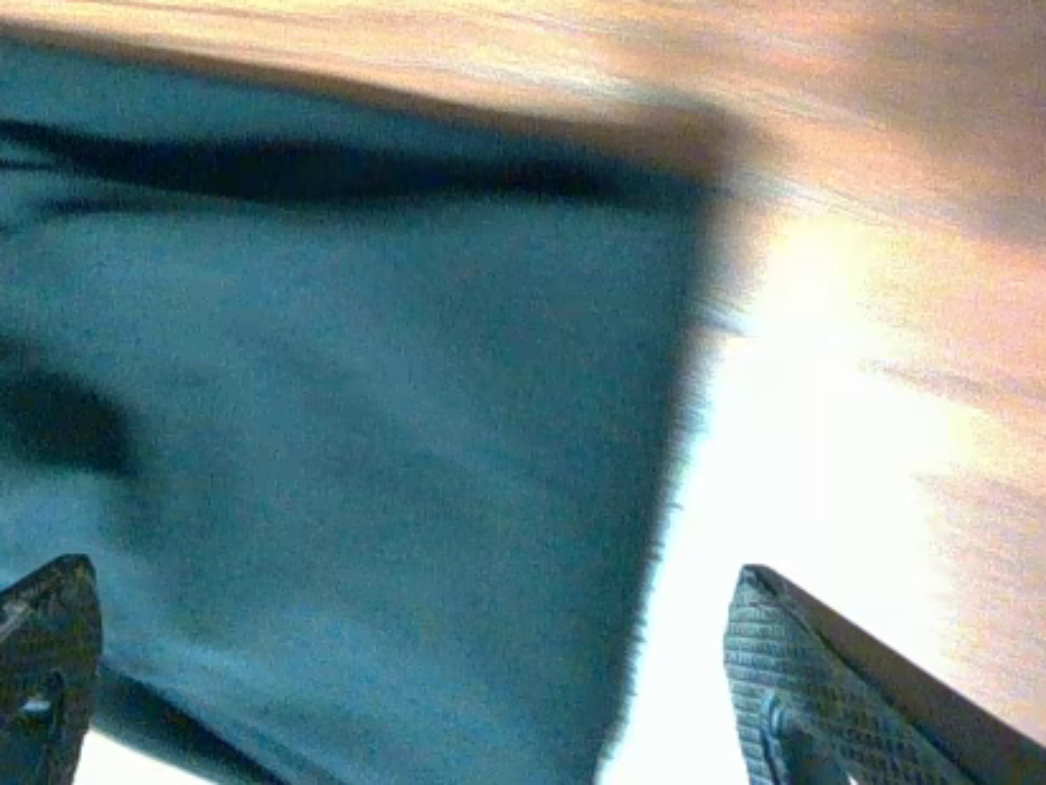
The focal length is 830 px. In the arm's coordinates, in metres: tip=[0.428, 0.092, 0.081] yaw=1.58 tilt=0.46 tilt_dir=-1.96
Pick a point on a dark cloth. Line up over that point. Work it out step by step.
Dark cloth: pixel (232, 336)
Where the gripper would land: (593, 391)
Gap right in the picture ≈ -0.091 m
Gap up in the picture ≈ 0.002 m
Picture right, in the arm's axes = (cos(yaw), sin(yaw)) = (cos(1.58), sin(1.58)) = (-0.009, 1.000)
Picture up, in the arm's axes = (-sin(yaw), cos(yaw)) = (-1.000, -0.009)
Move = gap right * picture right + gap up * picture up = -0.091 * (-0.009, 1.000) + 0.002 * (-1.000, -0.009) = (-0.001, -0.091) m
Goal = tip + move = (0.428, 0.092) + (-0.001, -0.091) = (0.427, 0.001) m
Distance to move = sqrt((-0.001)^2 + (-0.091)^2) = 0.091 m
Lined up already (within 0.02 m)? 0.091 >= 0.02, so no
